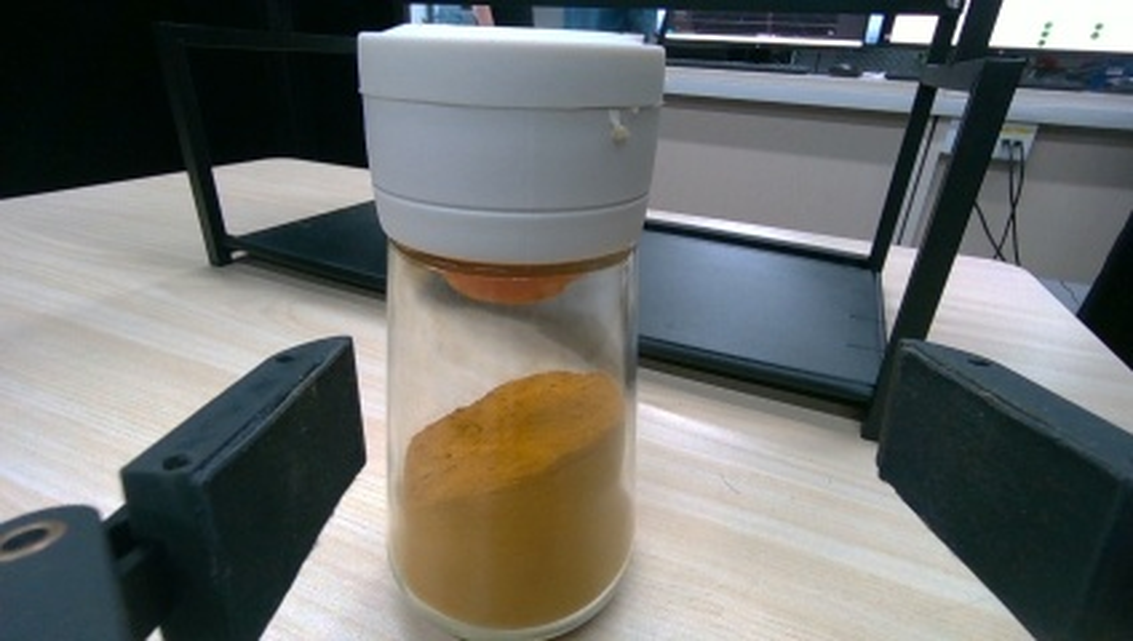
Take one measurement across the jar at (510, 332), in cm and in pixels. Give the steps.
Physical size ≈ 5.5 cm
Edges: (388, 332), (634, 332)
Size in the image = 634 - 388 = 246 px
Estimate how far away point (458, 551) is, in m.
0.14
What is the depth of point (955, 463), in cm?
8.3
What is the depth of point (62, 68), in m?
1.14
